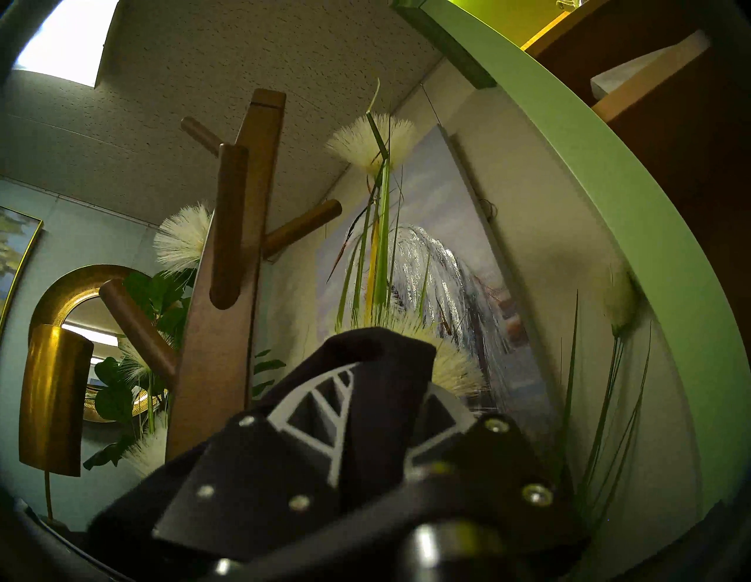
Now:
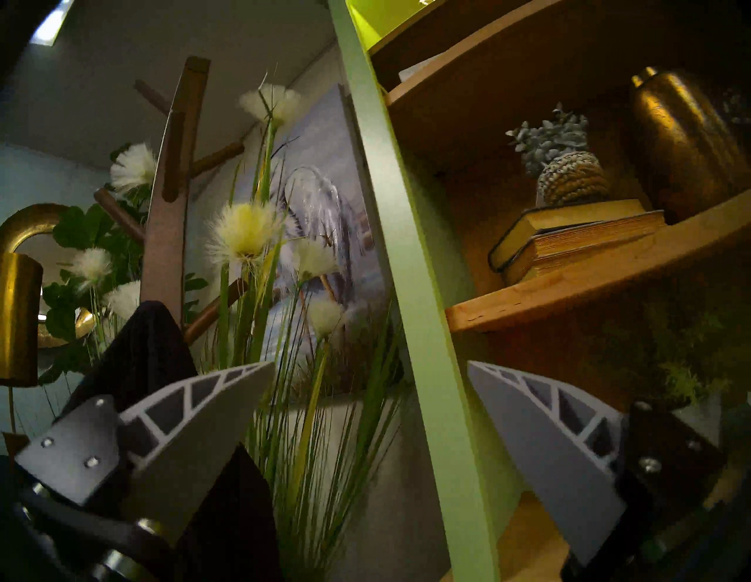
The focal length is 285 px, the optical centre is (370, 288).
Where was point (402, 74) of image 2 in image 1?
[596, 81]
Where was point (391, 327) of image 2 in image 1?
[565, 474]
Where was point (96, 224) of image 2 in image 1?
[162, 294]
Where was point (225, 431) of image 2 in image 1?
on the gripper
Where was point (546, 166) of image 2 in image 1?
out of view
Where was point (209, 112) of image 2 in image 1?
[288, 173]
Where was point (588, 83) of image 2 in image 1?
out of view
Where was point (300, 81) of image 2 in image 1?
hidden
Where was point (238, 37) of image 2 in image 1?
[313, 85]
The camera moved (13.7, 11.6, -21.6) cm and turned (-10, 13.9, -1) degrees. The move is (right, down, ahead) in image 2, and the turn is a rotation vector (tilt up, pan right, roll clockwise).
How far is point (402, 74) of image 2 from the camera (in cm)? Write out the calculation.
Match in image 1: (596, 81)
Lens distortion: too large to triangulate
Depth ≈ 47.1 cm
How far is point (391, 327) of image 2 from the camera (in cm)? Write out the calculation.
Match in image 1: (565, 474)
Lens distortion: too large to triangulate
Depth ≈ 68.2 cm
